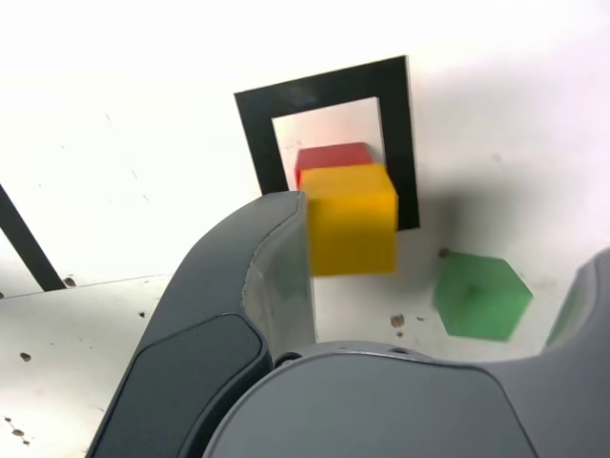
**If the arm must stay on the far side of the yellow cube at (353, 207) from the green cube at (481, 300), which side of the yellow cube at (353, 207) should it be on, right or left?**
Left.

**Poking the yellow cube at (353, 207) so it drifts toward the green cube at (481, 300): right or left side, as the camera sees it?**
Left.

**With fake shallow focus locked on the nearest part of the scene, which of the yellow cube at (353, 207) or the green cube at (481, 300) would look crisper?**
The yellow cube.

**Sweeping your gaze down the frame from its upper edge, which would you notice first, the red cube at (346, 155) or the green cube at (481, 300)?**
The red cube.

